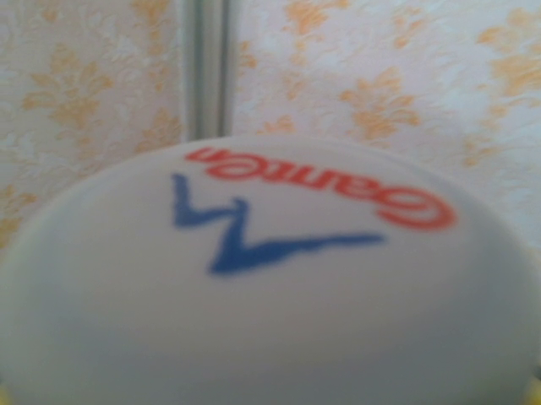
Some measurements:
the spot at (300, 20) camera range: 9.5 in
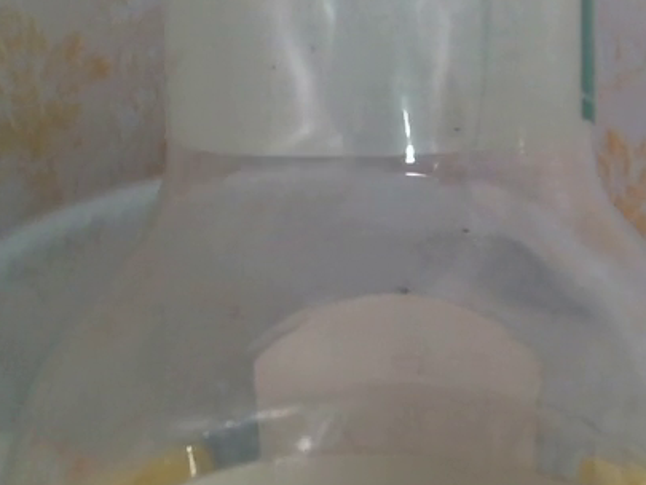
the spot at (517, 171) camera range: 8.5 in
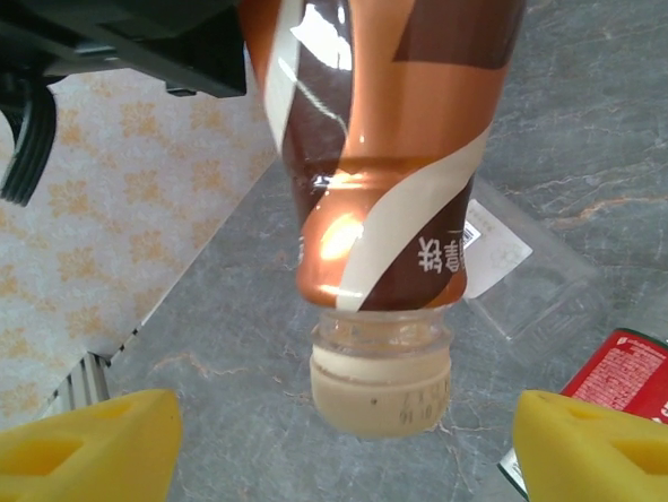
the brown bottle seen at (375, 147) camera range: 3.1 in
